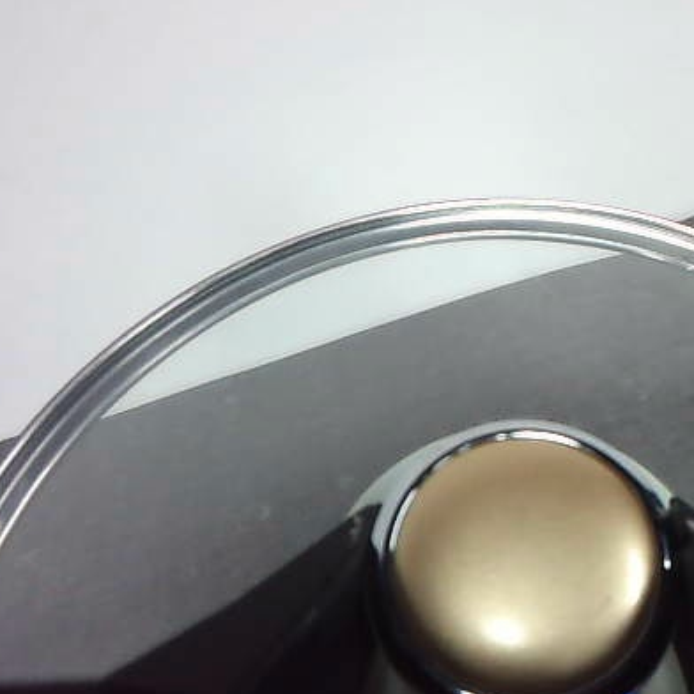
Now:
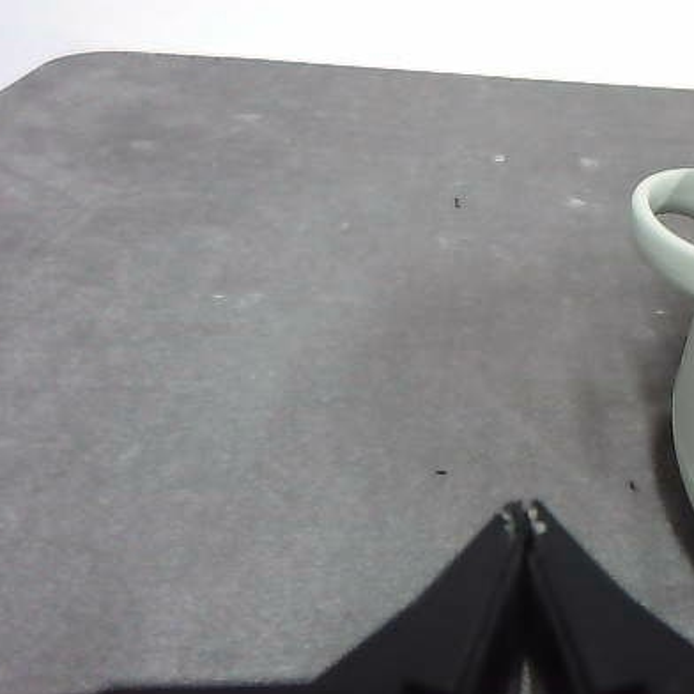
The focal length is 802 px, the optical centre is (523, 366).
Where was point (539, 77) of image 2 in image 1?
[280, 356]
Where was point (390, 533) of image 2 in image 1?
out of view
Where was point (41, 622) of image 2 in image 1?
out of view
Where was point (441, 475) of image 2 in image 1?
out of view
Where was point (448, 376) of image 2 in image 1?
out of view
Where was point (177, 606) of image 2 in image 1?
out of view
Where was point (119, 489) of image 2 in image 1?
out of view
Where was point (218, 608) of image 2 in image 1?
out of view
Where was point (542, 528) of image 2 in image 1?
on the gripper
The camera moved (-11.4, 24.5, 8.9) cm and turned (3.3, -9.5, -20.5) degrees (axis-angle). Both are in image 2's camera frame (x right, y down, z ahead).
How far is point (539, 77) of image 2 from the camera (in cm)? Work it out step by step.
Match in image 1: (280, 356)
Lens distortion: small
Without the rotation = (280, 356) rotated by (-3.3, 9.5, 20.5) degrees = (427, 342)
Parallax in y = 342 - 77 = 265 px
Pixels from centre = 342 - 366 = -24 px
Depth = (focal length * move down - pixels from centre * move ahead) / parallax = (802 * 24.5 - (-24) * 8.9) / 265 = (19649 - (-213.6)) / 265 = 19862.6 / 265 = 75.0 cm
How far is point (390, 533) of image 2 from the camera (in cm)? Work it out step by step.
Match in image 1: out of view, so can't triangulate
Depth: about 28.0 cm
